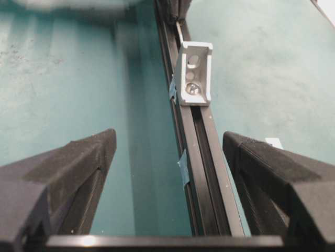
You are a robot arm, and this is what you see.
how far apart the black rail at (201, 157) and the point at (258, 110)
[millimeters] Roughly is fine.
It's about 102 mm.
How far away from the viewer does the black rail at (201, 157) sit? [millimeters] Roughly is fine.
Approximately 184 mm.
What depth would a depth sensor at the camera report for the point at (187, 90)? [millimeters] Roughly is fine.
The depth is 209 mm.
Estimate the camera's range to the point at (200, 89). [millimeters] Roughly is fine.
Looks like 212 mm.
